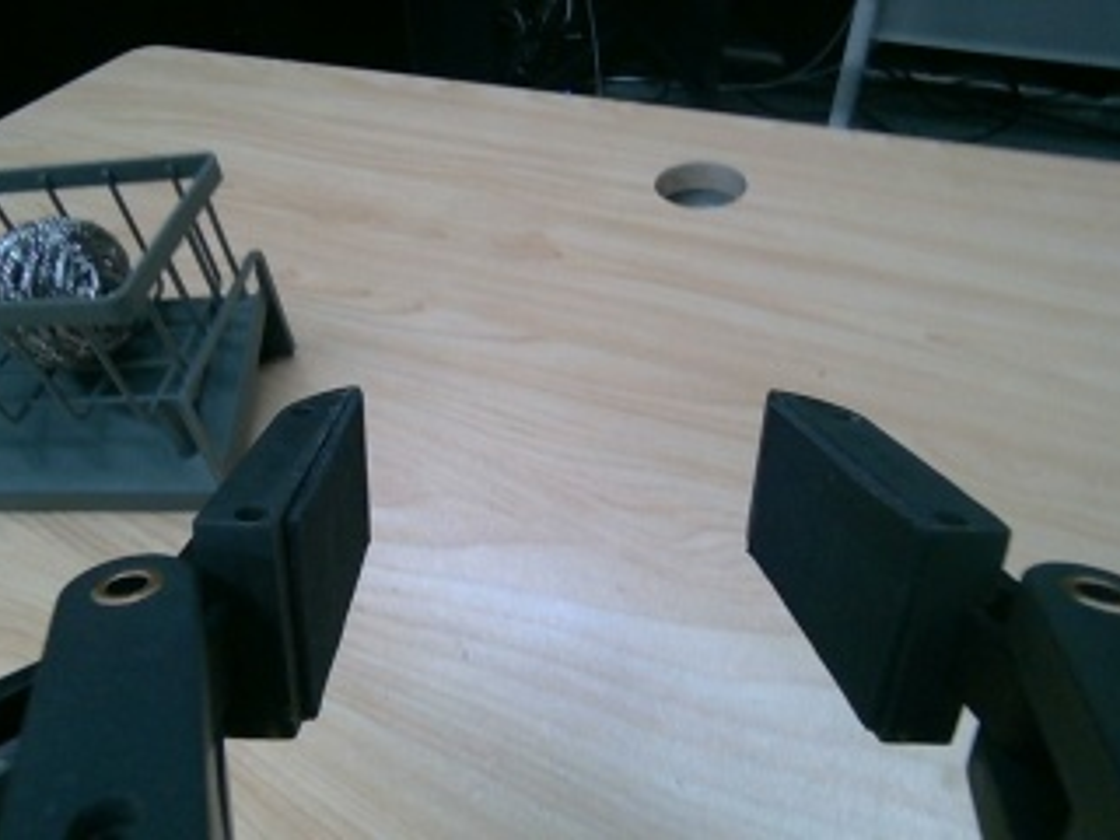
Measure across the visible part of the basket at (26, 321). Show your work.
Actual size ≈ 13.2 cm
Edge pixels: (26, 169), (26, 505)
Size in the image = 505 - 169 = 336 px
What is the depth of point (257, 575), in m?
0.070
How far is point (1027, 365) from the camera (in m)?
0.305
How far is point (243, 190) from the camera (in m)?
0.475
